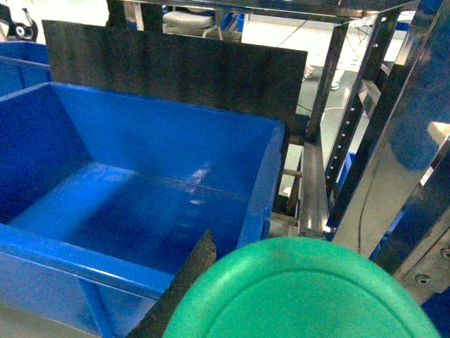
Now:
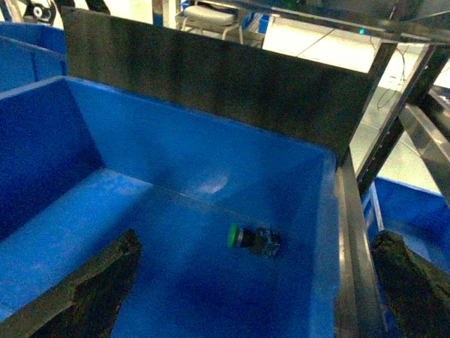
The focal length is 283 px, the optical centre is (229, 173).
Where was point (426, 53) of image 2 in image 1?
[374, 34]
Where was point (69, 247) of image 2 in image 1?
[66, 225]
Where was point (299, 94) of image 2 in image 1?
[248, 75]
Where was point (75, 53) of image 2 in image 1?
[56, 61]
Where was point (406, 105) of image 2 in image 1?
[362, 82]
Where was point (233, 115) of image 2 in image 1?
[197, 99]
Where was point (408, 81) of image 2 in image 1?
[362, 59]
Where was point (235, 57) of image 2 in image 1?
[192, 49]
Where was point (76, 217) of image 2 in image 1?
[71, 202]
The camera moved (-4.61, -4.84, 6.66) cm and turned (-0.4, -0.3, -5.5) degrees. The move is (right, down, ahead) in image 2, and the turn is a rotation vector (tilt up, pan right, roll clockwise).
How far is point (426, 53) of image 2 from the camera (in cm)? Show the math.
Same point in image 1: (374, 34)
Lens distortion: small
With the camera's turn undone = (374, 34) rotated by (0.4, 0.3, 5.5) degrees = (389, 46)
Shift in x = 389 − 426 = -37 px
Pixels from centre = 389 − 229 = 160 px
Depth = (focal length × move right − pixels from centre × move ahead) / shift = (283 × (-4.61) − 160 × 6.66) / (-37) = (-1304.63 − 1065.6) / (-37) = -2370.23 / (-37) = 64.1 cm
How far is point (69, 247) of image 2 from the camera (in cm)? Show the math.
Same point in image 1: (66, 225)
Lens distortion: small
With the camera's turn undone = (66, 225) rotated by (0.4, 0.3, 5.5) degrees = (64, 207)
Shift in y = 207 − 247 = -40 px
Pixels from centre = 207 − 173 = 34 px
Depth = (focal length × move down − pixels from centre × move ahead) / shift = (283 × (-4.84) − 34 × 6.66) / (-40) = (-1369.72 − 226.44) / (-40) = -1596.16 / (-40) = 39.9 cm
